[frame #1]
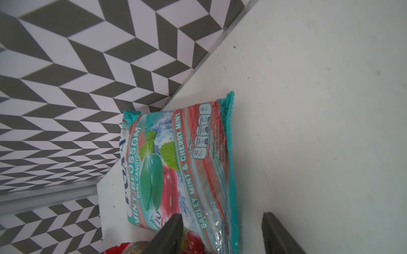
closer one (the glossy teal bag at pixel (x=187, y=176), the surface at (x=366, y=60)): The surface at (x=366, y=60).
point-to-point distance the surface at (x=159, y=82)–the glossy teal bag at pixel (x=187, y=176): 0.116m.
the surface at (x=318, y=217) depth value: 0.081m.
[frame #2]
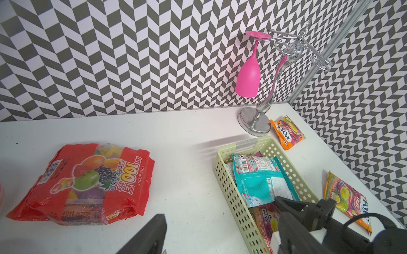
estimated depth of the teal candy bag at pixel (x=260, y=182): 0.367m.
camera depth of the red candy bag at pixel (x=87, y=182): 0.265m.
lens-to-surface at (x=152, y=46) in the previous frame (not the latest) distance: 0.132m.
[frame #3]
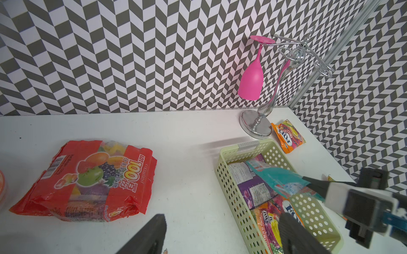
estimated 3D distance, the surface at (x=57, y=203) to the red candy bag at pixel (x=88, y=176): 0.051m.
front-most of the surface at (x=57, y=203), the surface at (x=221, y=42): The surface at (x=57, y=203).
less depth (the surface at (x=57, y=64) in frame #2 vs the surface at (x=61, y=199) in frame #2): The surface at (x=61, y=199) in frame #2.
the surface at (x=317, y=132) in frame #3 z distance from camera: 0.822m.
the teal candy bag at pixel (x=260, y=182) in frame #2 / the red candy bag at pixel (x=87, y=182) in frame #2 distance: 0.369m.
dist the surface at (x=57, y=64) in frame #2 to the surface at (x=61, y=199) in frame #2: 0.275m.
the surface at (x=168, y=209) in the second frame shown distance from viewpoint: 0.329m.
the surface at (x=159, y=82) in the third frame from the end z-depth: 0.171m.
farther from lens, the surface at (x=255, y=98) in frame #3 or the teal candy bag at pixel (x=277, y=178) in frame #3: The surface at (x=255, y=98) in frame #3.
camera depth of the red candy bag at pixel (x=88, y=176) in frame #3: 0.267m.
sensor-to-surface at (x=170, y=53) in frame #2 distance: 0.394m.
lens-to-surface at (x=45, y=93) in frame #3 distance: 0.347m.
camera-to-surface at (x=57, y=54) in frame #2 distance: 0.306m.
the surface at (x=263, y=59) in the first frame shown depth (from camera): 0.106m.
